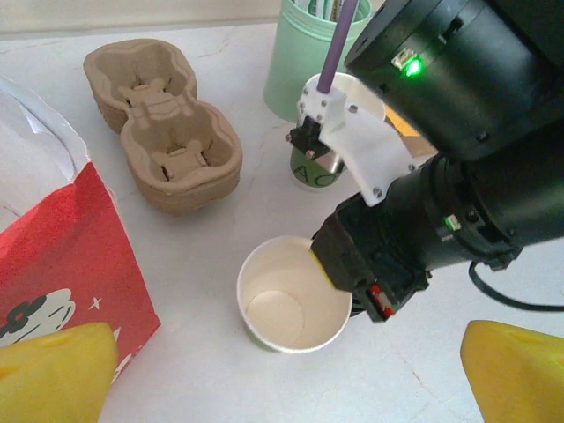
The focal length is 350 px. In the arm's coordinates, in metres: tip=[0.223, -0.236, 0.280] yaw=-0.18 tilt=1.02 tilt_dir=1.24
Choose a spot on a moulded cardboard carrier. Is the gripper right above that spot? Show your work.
Moulded cardboard carrier: at (163, 128)
Where the gripper would land: (222, 398)
Gap right in the image ≈ -0.086 m
Gap up in the image ≈ 0.243 m
Image right, in the arm's axes = (cos(yaw), sin(yaw)) = (cos(-0.18), sin(-0.18)) = (0.984, -0.179)
Image up, in the arm's axes = (-sin(yaw), cos(yaw)) = (0.179, 0.984)
Move = gap right × image right + gap up × image up = -0.086 × (0.984, -0.179) + 0.243 × (0.179, 0.984) = (-0.041, 0.255) m
New position = tip + move = (0.223, -0.236) + (-0.041, 0.255) = (0.182, 0.019) m
Length of the move = √((-0.041)² + 0.255²) = 0.258 m
Lined up (within 0.02 m)? 0.258 ≥ 0.02, so no
